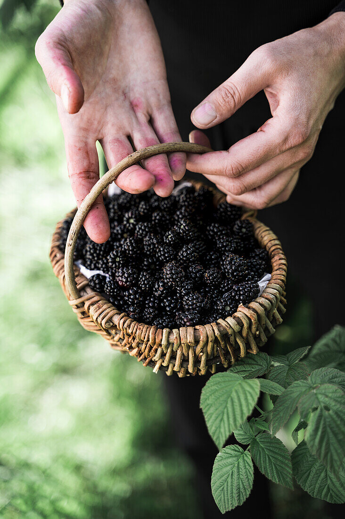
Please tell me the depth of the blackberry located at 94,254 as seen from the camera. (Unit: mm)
377 millimetres
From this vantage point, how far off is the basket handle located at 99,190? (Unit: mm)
318 millimetres
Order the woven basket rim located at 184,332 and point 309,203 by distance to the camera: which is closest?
the woven basket rim located at 184,332
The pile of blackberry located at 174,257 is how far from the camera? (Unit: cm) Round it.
37 centimetres
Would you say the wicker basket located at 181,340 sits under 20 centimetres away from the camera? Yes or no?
no
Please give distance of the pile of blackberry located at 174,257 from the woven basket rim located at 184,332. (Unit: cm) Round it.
8 centimetres
